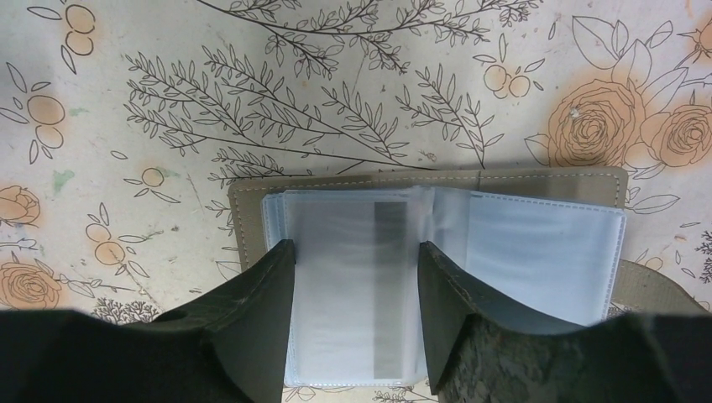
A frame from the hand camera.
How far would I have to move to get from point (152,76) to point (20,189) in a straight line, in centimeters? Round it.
Roughly 7 cm.
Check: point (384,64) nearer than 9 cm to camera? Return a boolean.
False
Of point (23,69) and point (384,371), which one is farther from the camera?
Point (384,371).
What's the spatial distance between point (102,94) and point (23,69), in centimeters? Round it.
Roughly 3 cm.
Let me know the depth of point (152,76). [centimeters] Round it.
Roughly 13 cm.
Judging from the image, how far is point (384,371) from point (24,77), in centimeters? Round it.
Roughly 19 cm.
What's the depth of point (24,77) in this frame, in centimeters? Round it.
Roughly 13 cm.
